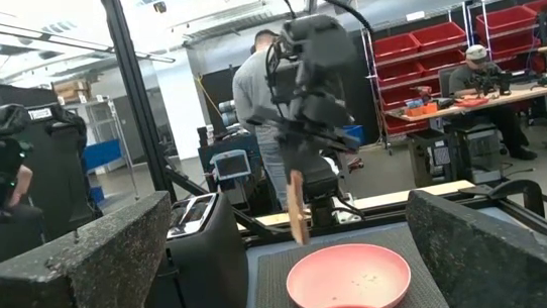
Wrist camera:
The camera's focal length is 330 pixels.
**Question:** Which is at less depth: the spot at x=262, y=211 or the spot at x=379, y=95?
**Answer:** The spot at x=262, y=211 is nearer.

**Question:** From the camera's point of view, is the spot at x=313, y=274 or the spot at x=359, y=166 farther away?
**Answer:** The spot at x=359, y=166 is more distant.

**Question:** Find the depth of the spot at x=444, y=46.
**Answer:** 11.9 ft or so.

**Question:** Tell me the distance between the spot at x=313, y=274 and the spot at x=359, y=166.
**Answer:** About 10.8 ft.

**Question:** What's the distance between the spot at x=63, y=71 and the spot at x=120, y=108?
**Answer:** Approximately 3.1 ft.

